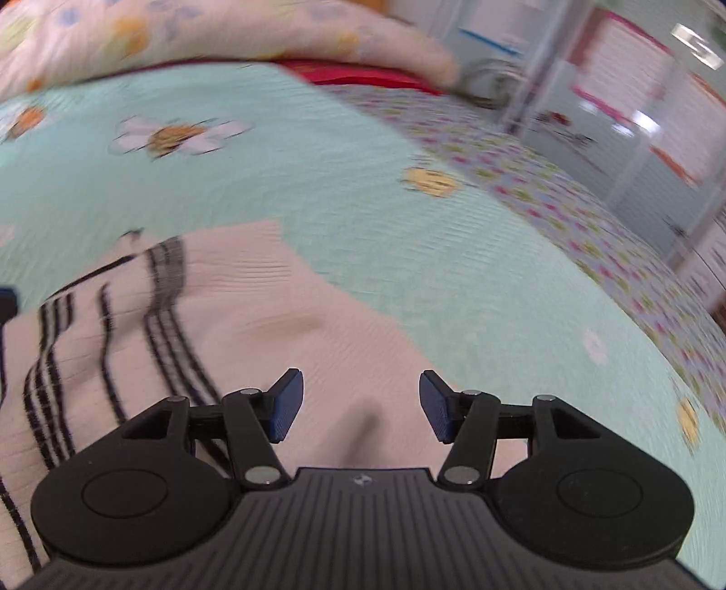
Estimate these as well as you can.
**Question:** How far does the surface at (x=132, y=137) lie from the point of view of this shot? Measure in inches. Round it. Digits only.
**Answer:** 13

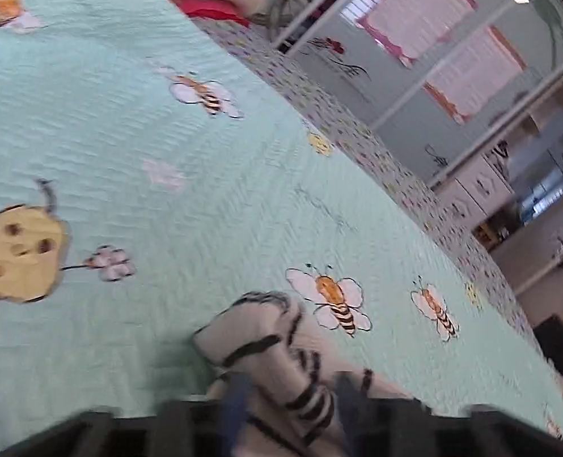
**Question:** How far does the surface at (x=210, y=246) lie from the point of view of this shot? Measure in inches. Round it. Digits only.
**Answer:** 15

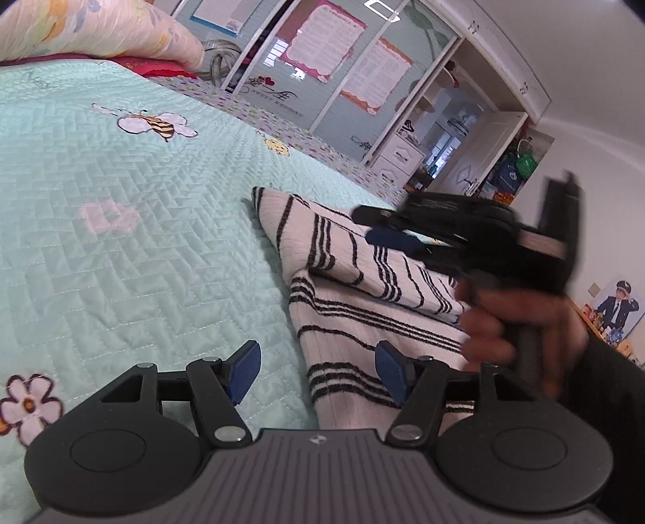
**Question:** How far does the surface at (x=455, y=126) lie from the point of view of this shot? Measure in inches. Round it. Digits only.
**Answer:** 114

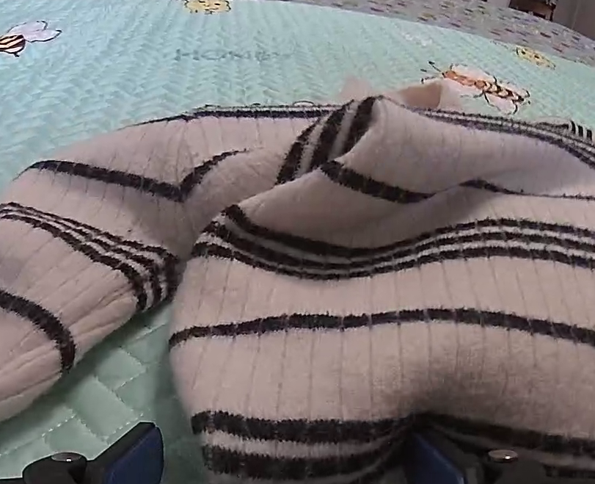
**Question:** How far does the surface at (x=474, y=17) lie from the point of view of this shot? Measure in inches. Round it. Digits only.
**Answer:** 48

